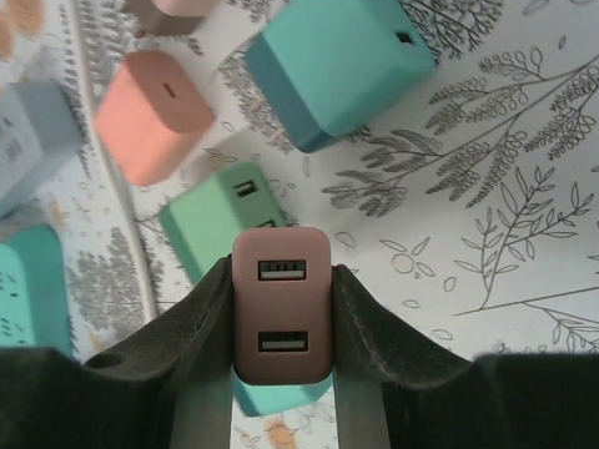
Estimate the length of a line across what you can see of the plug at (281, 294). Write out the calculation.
Physical span ≈ 4.0 cm
Endpoints: (280, 227), (283, 384)
Span in pixels = √((283 − 280)² + (384 − 227)²) = 157 px
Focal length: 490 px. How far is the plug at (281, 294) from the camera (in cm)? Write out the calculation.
Distance = focal length × physical span / span in pixels = 490 × 4.0 / 157 = 12.5 cm
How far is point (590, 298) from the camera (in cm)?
14.3
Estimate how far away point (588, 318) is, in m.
0.14
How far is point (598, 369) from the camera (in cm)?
3.4
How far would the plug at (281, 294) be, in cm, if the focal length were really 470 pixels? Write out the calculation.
Distance = focal length × physical span / span in pixels = 470 × 4.0 / 157 = 12.0 cm
